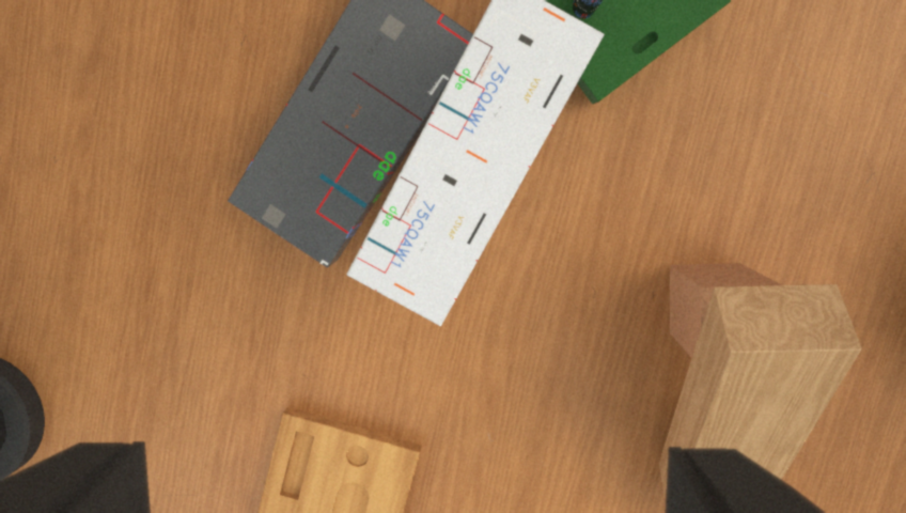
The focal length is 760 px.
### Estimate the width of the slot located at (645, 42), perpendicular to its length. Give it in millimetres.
Around 6 millimetres.

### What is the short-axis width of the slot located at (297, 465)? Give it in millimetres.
Around 13 millimetres.

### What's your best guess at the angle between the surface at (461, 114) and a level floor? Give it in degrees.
Around 0°.

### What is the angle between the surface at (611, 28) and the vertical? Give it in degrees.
Around 90°.

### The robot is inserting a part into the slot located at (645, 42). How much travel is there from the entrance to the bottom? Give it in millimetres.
Around 5 millimetres.

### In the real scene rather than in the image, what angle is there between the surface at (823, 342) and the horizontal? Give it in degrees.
Around 49°.

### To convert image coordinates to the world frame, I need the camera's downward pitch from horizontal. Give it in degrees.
Around 81°.

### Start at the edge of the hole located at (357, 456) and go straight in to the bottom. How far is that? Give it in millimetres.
Around 3 millimetres.

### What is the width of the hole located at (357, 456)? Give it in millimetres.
Around 15 millimetres.

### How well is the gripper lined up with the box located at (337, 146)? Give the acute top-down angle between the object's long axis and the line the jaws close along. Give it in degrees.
Around 56°.

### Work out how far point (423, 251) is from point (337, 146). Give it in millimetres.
Around 167 millimetres.

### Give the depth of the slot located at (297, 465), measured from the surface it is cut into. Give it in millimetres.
Around 6 millimetres.

